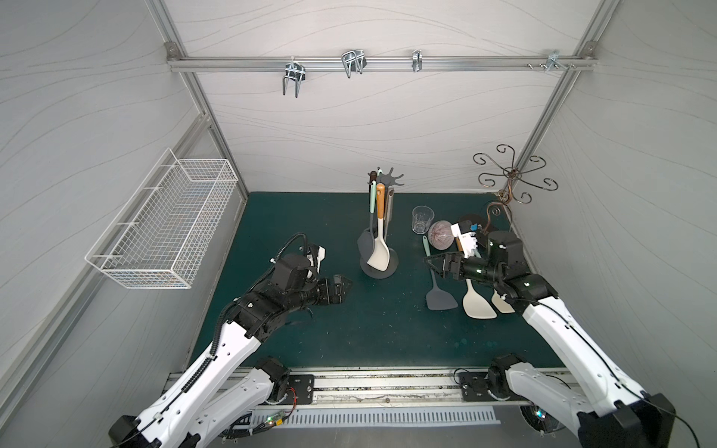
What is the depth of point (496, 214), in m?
0.983
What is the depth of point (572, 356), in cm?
44.9
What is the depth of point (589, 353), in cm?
44.4
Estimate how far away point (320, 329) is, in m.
0.853
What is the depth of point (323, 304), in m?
0.634
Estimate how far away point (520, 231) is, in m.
1.169
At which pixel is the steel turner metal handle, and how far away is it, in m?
(389, 195), 0.706 m
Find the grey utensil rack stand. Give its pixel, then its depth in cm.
(388, 179), 71.5 cm
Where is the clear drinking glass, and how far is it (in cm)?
(422, 215), 110.4 cm
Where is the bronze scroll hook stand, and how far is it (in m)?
(507, 169), 0.867 m
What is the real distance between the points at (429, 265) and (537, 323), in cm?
25.9
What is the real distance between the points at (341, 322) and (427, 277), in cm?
33.9
